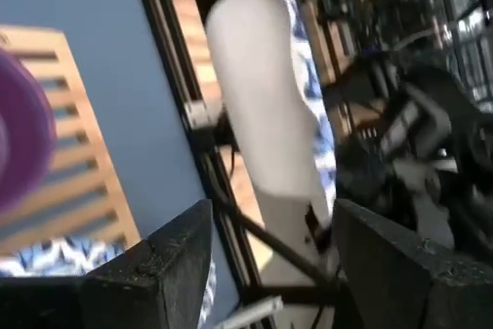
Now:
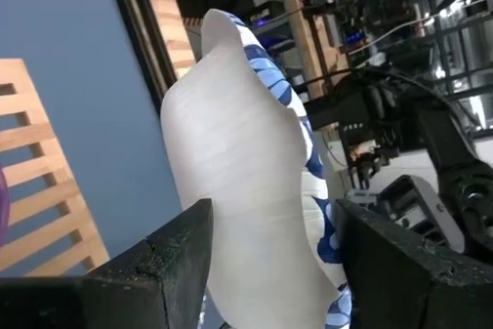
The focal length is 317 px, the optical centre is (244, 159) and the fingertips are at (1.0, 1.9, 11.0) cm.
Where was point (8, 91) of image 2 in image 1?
[52, 60]
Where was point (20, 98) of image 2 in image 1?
[60, 65]
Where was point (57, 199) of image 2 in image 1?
[87, 155]
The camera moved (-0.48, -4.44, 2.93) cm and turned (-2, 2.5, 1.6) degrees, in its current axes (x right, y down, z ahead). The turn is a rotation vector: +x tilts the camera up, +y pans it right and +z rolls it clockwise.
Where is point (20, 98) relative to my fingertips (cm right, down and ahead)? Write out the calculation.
Match in image 1: (60, 65)
Lens distortion: small
With the camera's turn undone = (60, 65) rotated by (2, -2.5, -1.6) degrees = (36, 56)
Shift in y = 56 - 98 = -42 px
Pixels from centre = 56 - 159 = -103 px
Depth = (focal length * move down - pixels from centre * move ahead) / shift = (317 * (-4.44) - (-103) * 2.93) / (-42) = (-1407.48 - (-301.79)) / (-42) = -1105.69 / (-42) = 26.3 cm
Right of the camera ≈ -18.9 cm
Down from the camera ≈ -5.2 cm
Offset = (right, down, depth) - fingertips = (-18.9, -5.2, 26.3) - (1.0, 1.9, 11.0) = (-19.9, -7.1, 15.3) cm
Between the fingers? no
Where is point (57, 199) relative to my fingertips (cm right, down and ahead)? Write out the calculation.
Match in image 1: (87, 155)
Lens distortion: small
With the camera's turn undone = (87, 155) rotated by (2, -2.5, -1.6) degrees = (69, 148)
Shift in y = 148 - 199 = -51 px
Pixels from centre = 148 - 159 = -11 px
Depth = (focal length * move down - pixels from centre * move ahead) / shift = (317 * (-4.44) - (-11) * 2.93) / (-51) = (-1407.48 - (-32.23)) / (-51) = -1375.25 / (-51) = 27.0 cm
Right of the camera ≈ -16.1 cm
Down from the camera ≈ 3.4 cm
Offset = (right, down, depth) - fingertips = (-16.1, 3.4, 27.0) - (1.0, 1.9, 11.0) = (-17.1, 1.5, 16.0) cm
Between the fingers? no
